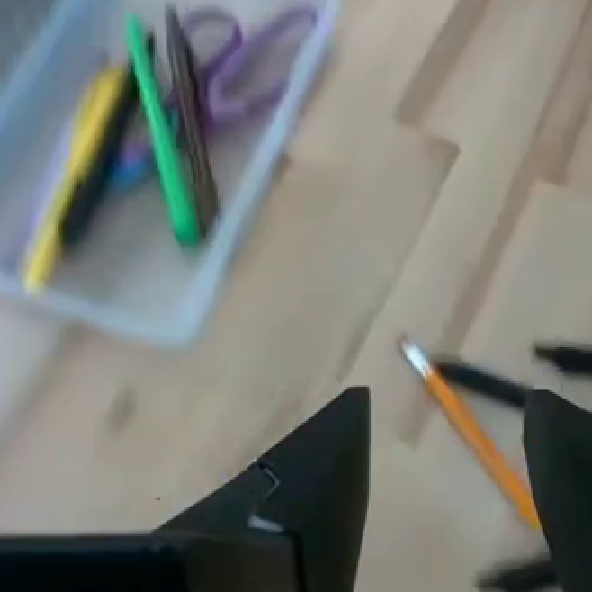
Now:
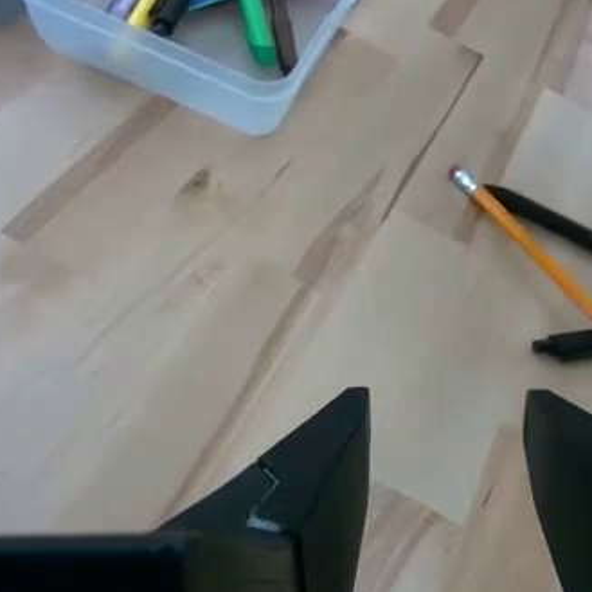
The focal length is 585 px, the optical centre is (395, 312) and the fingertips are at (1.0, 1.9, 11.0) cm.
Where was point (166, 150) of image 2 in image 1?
[88, 375]
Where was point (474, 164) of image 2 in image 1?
[431, 328]
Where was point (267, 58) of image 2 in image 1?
[188, 235]
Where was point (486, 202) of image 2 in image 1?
[437, 387]
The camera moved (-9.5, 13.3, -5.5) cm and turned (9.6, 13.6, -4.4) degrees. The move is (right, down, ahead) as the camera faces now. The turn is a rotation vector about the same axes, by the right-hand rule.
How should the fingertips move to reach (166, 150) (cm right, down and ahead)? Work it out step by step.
In image 1: (88, 375)
Lens distortion: small
Corrected for the turn = (88, 375) rotated by (-9.6, -13.6, 4.4) degrees = (-143, 463)
Shift in y = 463 - 150 = 313 px
Pixels from centre = 463 - 312 = 151 px
Depth = (focal length * move down - pixels from centre * move ahead) / shift = (585 * 13.3 - 151 * (-5.5)) / 313 = (7780.5 - (-830.5)) / 313 = 8611 / 313 = 27.5 cm
Right of the camera ~ -10.9 cm
Down from the camera ~ -7.7 cm
Offset = (right, down, depth) - fingertips = (-10.9, -7.7, 27.5) - (1.0, 1.9, 11.0) = (-11.9, -9.6, 16.5) cm
Between the fingers? no
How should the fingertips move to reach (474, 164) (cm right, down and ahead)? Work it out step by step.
In image 1: (431, 328)
Lens distortion: small
Corrected for the turn = (431, 328) rotated by (-9.6, -13.6, 4.4) degrees = (285, 426)
Shift in y = 426 - 164 = 262 px
Pixels from centre = 426 - 312 = 114 px
Depth = (focal length * move down - pixels from centre * move ahead) / shift = (585 * 13.3 - 114 * (-5.5)) / 262 = (7780.5 - (-627)) / 262 = 8407.5 / 262 = 32.1 cm
Right of the camera = (x - centre x) * depth / focal length = (474 - 395) * 32.1 / 585 = 4.3 cm
Down from the camera = (y - centre y) * depth / focal length = (164 - 312) * 32.1 / 585 = -8.1 cm
Offset = (right, down, depth) - fingertips = (4.3, -8.1, 32.1) - (1.0, 1.9, 11.0) = (3.3, -10.0, 21.1) cm
Between the fingers? no
